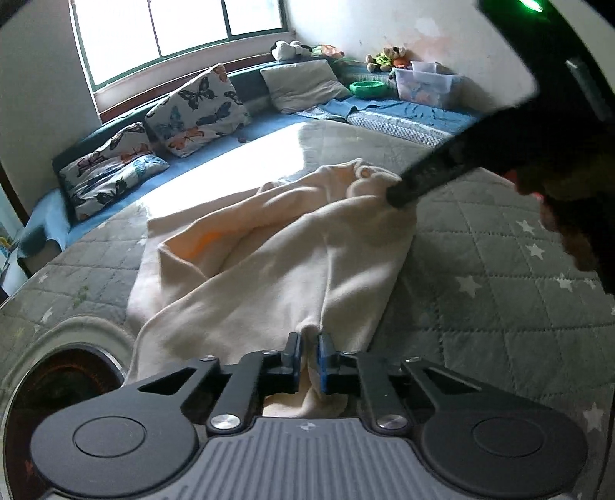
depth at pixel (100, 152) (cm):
123
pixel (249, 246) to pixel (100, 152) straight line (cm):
166
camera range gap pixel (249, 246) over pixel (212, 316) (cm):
6
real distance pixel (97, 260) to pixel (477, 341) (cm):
43
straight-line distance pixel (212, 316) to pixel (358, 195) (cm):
16
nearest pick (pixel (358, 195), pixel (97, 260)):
pixel (358, 195)
